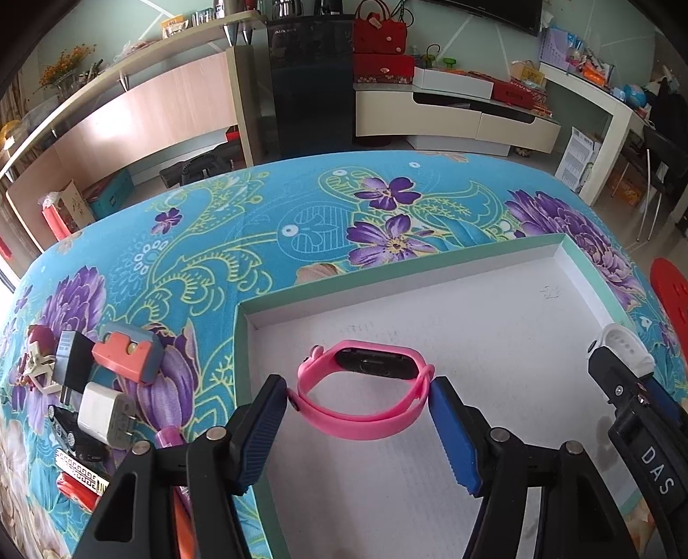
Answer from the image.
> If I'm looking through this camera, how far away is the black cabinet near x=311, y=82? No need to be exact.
roughly 89 cm
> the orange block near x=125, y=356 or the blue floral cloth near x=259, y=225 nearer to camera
the orange block
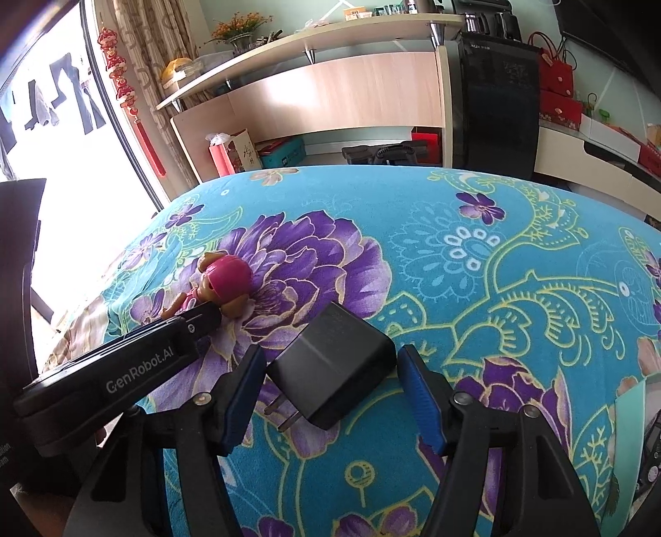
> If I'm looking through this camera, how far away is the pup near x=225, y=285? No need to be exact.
roughly 15 cm
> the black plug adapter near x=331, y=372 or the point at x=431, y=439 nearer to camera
the point at x=431, y=439
